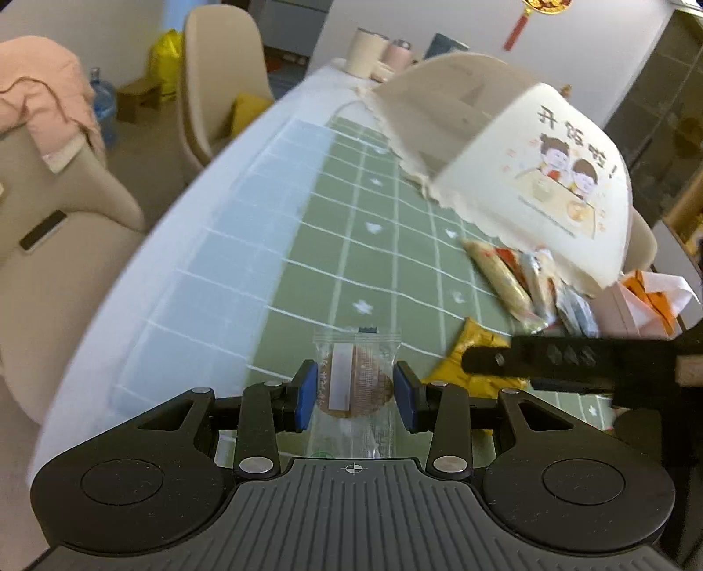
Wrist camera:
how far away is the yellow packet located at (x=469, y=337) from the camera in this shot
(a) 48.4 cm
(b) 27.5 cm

(b)

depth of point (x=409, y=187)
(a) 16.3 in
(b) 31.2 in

(a)

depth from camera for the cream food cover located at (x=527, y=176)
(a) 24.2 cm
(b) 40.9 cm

(b)

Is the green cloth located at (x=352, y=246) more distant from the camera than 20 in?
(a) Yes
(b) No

(b)

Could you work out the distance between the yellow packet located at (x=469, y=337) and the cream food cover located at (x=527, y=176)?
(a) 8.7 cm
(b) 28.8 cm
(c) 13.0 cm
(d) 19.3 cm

(b)

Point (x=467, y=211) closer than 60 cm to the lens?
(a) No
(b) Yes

(b)

